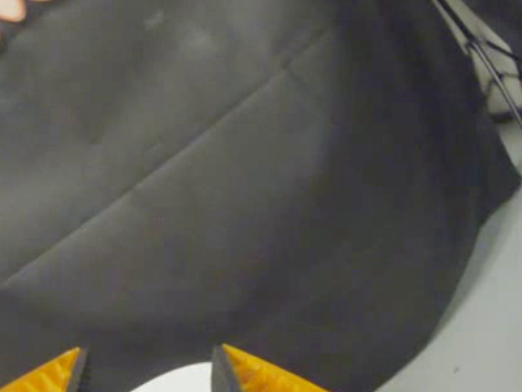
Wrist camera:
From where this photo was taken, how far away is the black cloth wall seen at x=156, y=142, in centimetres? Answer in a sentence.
The black cloth wall seen at x=156, y=142 is at a depth of 66.5 cm.
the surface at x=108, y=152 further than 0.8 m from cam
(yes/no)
No
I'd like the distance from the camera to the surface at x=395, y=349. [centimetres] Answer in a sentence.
Seen from the camera, the surface at x=395, y=349 lies at a depth of 79.5 cm.
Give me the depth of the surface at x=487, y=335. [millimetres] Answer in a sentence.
In this image, the depth of the surface at x=487, y=335 is roughly 636 mm.
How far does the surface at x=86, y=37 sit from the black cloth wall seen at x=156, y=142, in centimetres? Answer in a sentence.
A straight line from the black cloth wall seen at x=156, y=142 to the surface at x=86, y=37 would be 25.3 cm long.
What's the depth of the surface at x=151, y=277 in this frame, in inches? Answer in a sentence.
In this image, the depth of the surface at x=151, y=277 is roughly 26.8 in.
